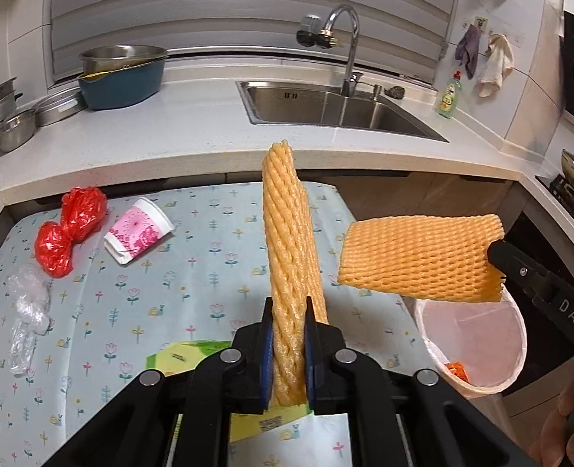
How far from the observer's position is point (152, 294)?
0.941 feet

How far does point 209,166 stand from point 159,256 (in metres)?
0.175

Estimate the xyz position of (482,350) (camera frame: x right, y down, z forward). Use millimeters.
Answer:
(393, 236, 391)

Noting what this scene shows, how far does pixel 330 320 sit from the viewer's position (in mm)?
291

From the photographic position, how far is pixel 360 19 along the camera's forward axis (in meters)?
0.770

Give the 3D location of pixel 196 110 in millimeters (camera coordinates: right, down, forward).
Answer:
(-209, -285, 547)

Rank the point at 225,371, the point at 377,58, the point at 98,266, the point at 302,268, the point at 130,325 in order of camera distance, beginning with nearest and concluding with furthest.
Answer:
the point at 225,371, the point at 302,268, the point at 130,325, the point at 98,266, the point at 377,58

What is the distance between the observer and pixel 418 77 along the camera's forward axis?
100.4cm

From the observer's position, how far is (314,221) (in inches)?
16.26

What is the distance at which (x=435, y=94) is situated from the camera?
1.023 m

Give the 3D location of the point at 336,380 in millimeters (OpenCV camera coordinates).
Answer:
(15, 44, 70)

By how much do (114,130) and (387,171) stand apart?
60.0 cm

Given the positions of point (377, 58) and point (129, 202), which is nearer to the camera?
point (129, 202)

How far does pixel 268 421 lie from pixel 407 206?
62.3cm

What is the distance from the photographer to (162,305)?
278 millimetres

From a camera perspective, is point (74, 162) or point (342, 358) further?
point (74, 162)

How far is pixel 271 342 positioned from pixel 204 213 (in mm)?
338

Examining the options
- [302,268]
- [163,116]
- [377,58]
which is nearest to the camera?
[302,268]

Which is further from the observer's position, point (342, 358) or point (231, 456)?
point (231, 456)

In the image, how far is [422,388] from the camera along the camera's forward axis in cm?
5.9

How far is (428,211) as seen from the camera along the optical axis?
0.699 metres

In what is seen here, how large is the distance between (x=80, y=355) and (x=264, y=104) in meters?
0.859

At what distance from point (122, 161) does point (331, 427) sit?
46.7 centimetres
